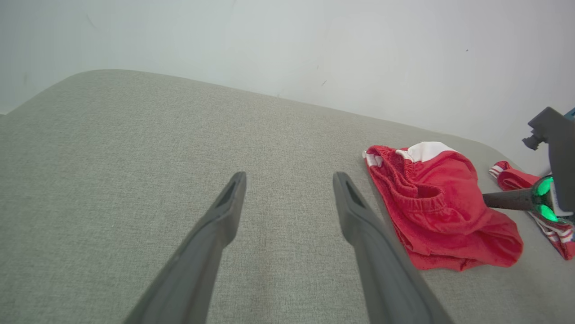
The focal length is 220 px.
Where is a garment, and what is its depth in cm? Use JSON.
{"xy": [458, 236], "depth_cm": 22.0}
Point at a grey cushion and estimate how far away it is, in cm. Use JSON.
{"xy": [126, 144], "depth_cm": 23.6}
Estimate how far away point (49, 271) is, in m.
0.141
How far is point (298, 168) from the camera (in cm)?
26.6
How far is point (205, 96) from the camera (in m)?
0.360
